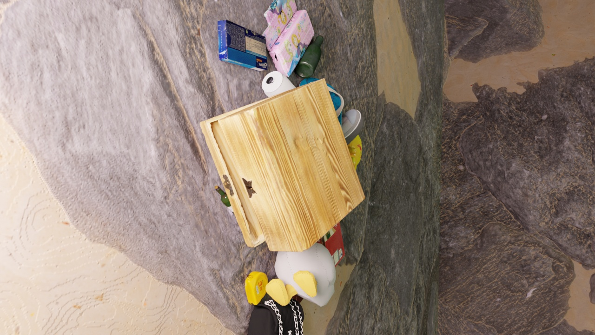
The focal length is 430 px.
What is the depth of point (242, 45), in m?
0.933
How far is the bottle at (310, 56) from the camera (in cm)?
121.2
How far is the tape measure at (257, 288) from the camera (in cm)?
95.4
